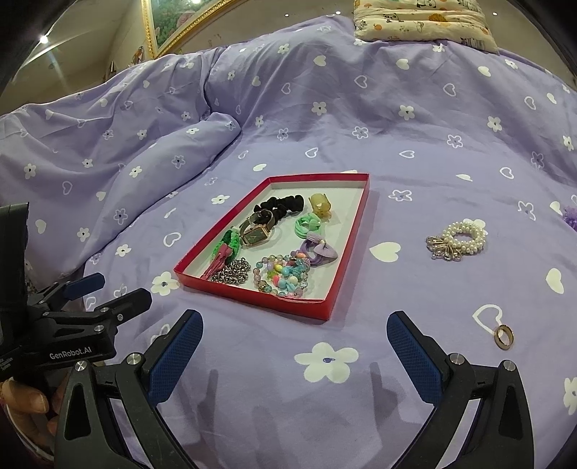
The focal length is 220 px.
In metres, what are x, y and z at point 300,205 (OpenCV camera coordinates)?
(0.012, -0.069, 0.359)

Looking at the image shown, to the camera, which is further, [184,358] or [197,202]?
[197,202]

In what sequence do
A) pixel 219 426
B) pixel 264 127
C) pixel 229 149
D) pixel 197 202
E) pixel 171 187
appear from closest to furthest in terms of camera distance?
pixel 219 426 < pixel 197 202 < pixel 171 187 < pixel 264 127 < pixel 229 149

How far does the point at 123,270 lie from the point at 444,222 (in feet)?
1.80

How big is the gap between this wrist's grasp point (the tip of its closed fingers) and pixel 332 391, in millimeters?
61

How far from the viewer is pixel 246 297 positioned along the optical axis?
212 millimetres

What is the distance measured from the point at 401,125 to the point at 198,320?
1.903 feet

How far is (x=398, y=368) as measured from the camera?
12.5cm

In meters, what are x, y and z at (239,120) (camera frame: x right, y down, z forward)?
(-0.204, -0.481, 0.729)

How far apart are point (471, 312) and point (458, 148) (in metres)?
0.43

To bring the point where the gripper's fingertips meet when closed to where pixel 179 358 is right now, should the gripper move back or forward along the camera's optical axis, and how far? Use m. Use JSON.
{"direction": "back", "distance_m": 0.049}

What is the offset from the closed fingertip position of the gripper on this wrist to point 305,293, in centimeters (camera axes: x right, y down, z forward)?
(1.2, 1.0, 9.4)

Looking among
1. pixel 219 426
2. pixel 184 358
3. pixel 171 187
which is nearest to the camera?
pixel 184 358

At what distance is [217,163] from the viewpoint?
2.238 ft

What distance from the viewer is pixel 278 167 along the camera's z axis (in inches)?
21.04

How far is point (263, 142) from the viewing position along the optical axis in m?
0.65

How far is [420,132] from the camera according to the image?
1.385 ft

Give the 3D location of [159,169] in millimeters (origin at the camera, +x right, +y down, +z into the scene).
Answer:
(-401, -233, 551)

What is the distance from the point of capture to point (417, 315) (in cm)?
16.5

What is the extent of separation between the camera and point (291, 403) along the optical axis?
11.4 centimetres

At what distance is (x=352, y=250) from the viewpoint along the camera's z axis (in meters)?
0.25

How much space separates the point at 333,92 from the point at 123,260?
2.153ft

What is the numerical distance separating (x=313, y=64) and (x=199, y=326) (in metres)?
0.68

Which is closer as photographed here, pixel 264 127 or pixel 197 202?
pixel 197 202

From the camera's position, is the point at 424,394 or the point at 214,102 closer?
the point at 424,394

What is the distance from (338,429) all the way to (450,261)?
20.4 cm

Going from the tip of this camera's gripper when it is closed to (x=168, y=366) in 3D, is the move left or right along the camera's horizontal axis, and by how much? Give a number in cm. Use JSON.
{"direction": "left", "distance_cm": 5.2}
